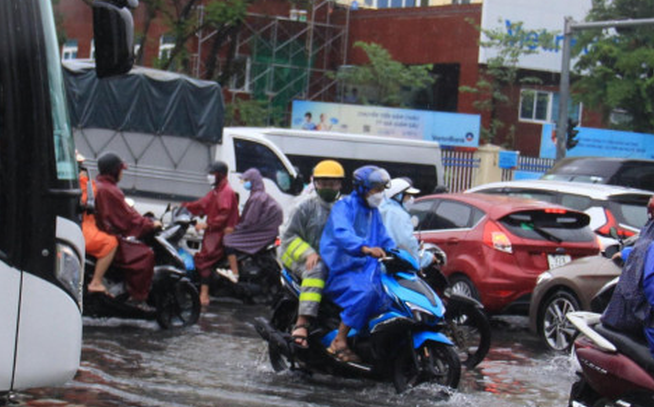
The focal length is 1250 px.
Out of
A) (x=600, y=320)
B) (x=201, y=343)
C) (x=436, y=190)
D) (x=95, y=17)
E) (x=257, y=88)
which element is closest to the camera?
(x=95, y=17)

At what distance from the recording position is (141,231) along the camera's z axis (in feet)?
40.4

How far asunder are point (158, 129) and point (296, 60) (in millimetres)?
22038

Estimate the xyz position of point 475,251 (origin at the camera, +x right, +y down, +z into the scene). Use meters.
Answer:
(1.73, 0.55, 14.49)

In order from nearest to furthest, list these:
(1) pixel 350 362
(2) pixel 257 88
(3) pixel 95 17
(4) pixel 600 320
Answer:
1. (3) pixel 95 17
2. (4) pixel 600 320
3. (1) pixel 350 362
4. (2) pixel 257 88

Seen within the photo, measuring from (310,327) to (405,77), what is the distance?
30.5 metres

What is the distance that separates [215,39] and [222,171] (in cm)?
2387

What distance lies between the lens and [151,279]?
1233 centimetres

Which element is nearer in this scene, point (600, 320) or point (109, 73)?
point (109, 73)

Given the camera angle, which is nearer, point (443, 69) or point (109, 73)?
point (109, 73)

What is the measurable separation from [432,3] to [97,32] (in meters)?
44.7

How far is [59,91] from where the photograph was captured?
6562 millimetres

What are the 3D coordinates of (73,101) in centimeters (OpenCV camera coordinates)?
(-425, -171, 2118)

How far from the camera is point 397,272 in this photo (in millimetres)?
9478

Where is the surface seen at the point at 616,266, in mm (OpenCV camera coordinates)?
(2909, 632, 12475)

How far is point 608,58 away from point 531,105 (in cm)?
362

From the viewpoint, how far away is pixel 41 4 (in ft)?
20.9

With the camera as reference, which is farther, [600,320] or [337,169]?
[337,169]

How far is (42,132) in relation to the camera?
20.9 ft

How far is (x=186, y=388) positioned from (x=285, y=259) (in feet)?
4.58

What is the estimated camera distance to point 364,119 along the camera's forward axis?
36.2 metres

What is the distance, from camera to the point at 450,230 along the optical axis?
15112 millimetres

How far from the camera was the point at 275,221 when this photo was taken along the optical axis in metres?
15.9
